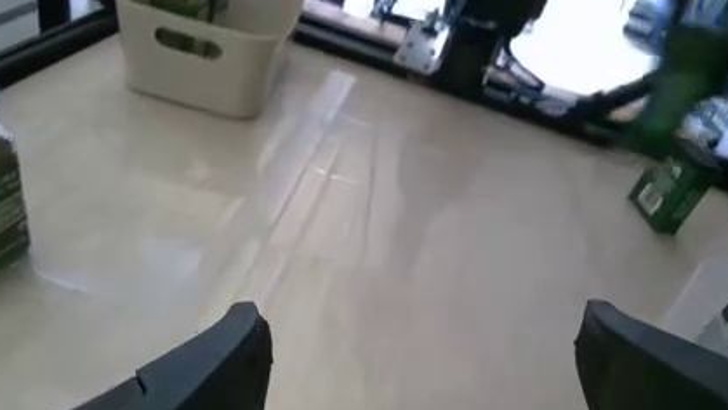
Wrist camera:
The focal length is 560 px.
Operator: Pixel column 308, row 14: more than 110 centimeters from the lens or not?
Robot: no
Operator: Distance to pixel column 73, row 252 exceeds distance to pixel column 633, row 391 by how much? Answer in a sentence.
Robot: Along the optical axis, pixel column 73, row 252 is offset behind pixel column 633, row 391 by 26.7 centimeters.
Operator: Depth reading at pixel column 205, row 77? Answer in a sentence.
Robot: From the lens, pixel column 205, row 77 is about 49.2 centimeters away.
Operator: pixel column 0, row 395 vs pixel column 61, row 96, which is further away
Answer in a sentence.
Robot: When pixel column 0, row 395 and pixel column 61, row 96 are compared by camera distance, the farther is pixel column 61, row 96.
